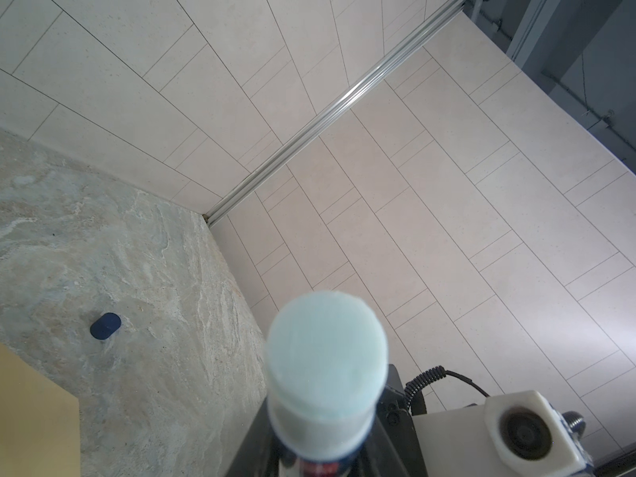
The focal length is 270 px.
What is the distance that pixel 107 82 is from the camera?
47.1cm

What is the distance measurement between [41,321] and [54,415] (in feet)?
0.367

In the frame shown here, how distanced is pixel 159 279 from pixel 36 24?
0.384 metres

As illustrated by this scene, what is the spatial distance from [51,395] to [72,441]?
0.046 meters

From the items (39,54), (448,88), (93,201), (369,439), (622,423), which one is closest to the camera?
(369,439)

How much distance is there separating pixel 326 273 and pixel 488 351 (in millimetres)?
441

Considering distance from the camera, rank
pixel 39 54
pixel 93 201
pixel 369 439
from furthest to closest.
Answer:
pixel 93 201 > pixel 39 54 > pixel 369 439

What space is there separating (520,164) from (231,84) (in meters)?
0.729

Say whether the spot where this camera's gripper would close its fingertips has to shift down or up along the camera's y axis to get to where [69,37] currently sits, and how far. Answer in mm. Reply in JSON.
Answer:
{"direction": "up", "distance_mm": 336}

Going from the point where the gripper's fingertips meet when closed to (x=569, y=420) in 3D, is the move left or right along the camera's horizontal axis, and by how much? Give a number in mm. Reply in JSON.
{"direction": "right", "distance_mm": 153}

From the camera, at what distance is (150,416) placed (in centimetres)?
33.4

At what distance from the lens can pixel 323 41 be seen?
0.662 metres

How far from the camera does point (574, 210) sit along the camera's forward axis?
657 millimetres

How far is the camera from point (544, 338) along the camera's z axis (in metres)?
0.626

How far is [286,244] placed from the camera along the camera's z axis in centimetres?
82.1

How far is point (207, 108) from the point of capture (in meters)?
0.615

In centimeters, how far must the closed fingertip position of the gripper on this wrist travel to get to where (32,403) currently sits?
31.9

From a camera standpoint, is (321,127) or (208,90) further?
(321,127)

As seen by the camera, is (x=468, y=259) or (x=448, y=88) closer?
(x=468, y=259)

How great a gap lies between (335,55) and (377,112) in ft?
0.628

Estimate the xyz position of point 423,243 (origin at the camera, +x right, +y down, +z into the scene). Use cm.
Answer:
(28.2, 1.7, 72.6)

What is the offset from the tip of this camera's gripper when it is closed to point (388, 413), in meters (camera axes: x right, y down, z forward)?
(0.049, 0.050, 0.078)

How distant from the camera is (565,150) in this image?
0.683 meters

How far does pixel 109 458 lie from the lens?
271 millimetres

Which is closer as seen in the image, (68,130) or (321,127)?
(68,130)

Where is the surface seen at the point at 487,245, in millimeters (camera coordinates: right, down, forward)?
(430, 20, 688)

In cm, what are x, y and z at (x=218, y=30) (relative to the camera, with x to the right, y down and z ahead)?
(-18.8, -36.2, 51.5)
